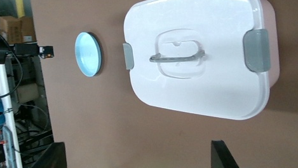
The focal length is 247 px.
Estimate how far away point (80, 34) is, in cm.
101.6
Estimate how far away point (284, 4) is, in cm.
47.6
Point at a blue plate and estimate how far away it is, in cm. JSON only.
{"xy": [88, 53], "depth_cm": 101.7}
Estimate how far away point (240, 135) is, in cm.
58.6
